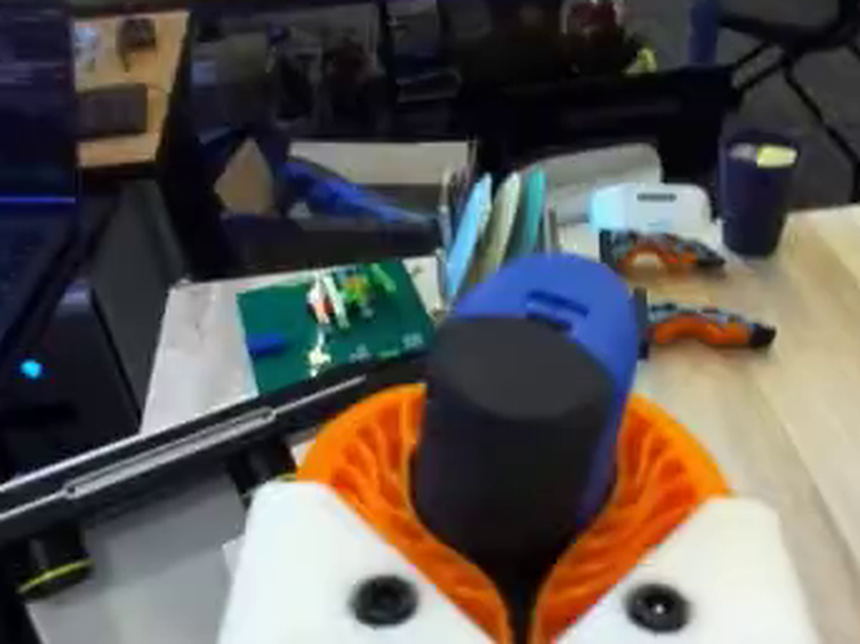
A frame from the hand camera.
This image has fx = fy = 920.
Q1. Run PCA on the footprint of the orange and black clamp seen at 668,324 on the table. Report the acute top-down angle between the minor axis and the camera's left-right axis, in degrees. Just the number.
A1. 76

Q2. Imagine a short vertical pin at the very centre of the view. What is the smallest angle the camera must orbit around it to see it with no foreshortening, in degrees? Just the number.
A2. 37

